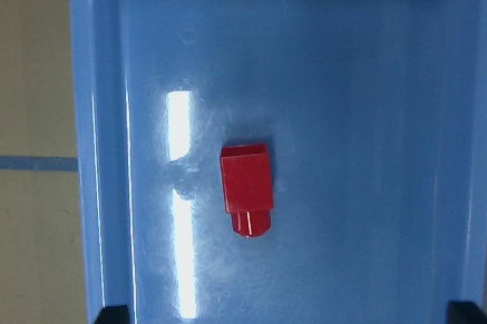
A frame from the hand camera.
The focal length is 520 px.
Edge to edge, the red block seen at 246,189 spans 3.1 cm.
At full length, the red block seen at 246,189 measures close to 5.8 cm.
In this image, the depth of the red block seen at 246,189 is roughly 31.5 cm.
